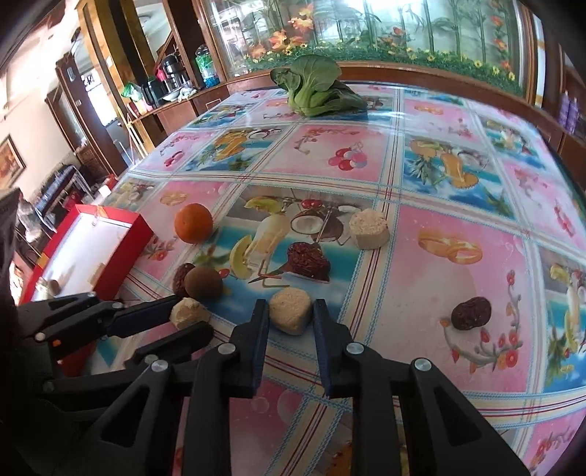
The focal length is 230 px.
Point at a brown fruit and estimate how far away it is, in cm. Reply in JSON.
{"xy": [204, 285], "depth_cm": 13.5}
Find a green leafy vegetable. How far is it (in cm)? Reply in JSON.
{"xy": [312, 85], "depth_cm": 26.5}
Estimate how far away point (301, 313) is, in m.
0.114
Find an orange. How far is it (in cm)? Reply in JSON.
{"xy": [194, 222], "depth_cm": 16.5}
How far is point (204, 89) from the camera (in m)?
1.080
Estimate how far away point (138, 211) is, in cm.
24.9
